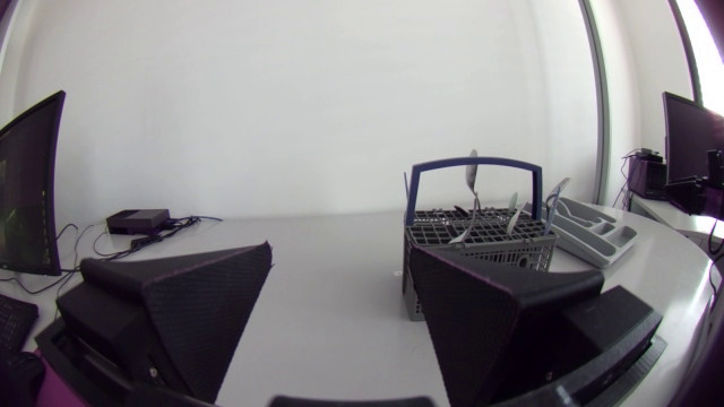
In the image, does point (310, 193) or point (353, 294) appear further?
point (310, 193)

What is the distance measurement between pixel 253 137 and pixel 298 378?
685 mm

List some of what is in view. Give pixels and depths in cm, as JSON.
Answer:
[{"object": "basket", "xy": [481, 231], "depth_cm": 30.6}]

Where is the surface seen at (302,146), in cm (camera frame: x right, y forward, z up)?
(-15.0, 77.3, 11.7)

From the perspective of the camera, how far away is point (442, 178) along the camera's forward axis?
33.24 inches

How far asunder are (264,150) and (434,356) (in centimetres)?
70.8

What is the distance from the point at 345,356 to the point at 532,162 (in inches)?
40.55

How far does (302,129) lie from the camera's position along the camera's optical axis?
762 mm

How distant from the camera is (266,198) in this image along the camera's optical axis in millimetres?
789

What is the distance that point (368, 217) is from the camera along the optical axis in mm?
780

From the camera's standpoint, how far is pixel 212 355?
0.054 meters

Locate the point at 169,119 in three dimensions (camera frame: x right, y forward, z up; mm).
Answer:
(-627, 699, 225)

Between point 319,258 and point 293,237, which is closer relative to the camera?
point 319,258

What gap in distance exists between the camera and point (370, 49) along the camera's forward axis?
2.417 ft

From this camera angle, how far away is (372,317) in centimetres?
33.3

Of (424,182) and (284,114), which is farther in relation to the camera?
(424,182)

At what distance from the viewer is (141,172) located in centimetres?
71.6

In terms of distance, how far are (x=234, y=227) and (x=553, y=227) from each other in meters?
0.856
